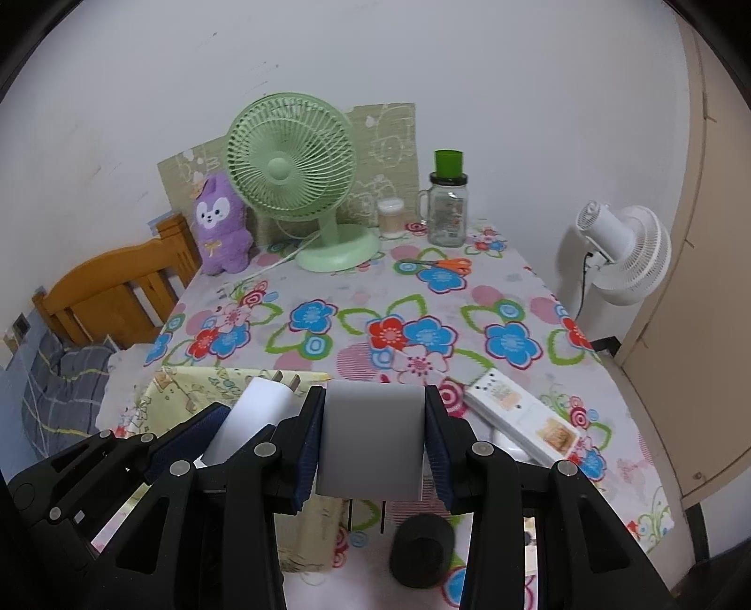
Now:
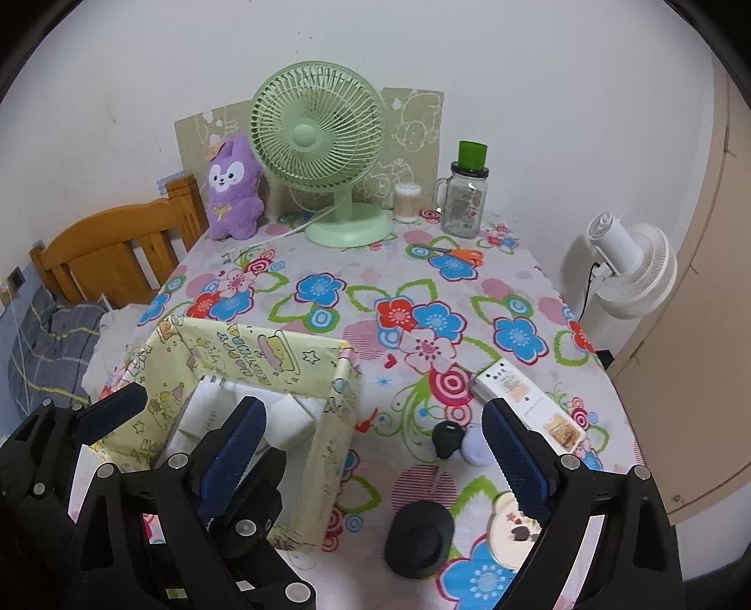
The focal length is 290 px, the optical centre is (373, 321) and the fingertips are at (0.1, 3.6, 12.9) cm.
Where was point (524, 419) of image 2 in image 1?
[515, 427]
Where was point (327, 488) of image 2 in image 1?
[326, 512]
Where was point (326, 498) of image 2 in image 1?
[327, 521]
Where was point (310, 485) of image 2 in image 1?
[307, 512]
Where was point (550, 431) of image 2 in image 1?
[543, 437]
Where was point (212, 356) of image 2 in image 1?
[208, 399]
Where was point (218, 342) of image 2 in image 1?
[211, 386]
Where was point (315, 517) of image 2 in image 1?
[317, 539]
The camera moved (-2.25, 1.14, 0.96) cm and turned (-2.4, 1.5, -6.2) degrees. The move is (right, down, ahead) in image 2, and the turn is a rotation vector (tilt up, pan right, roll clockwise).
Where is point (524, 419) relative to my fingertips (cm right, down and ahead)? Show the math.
In image 1: (515, 427)
Lens distortion: too large to triangulate
Depth by eye ≈ 22.2 cm
Right of the camera ≈ 13.5 cm
Down from the camera ≈ 8.8 cm
From the fingertips = (right, down, depth) − fingertips = (13.5, 8.8, 22.2) − (0.1, 3.6, 12.9) = (13.4, 5.2, 9.3) cm
Between the fingers? no
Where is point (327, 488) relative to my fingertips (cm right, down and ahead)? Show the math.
In image 1: (326, 512)
Lens distortion: too large to triangulate
Depth by eye ≈ 16.5 cm
Right of the camera ≈ -3.0 cm
Down from the camera ≈ 10.9 cm
From the fingertips = (right, down, depth) − fingertips = (-3.0, 10.9, 16.5) − (0.1, 3.6, 12.9) = (-3.1, 7.3, 3.6) cm
Between the fingers? no
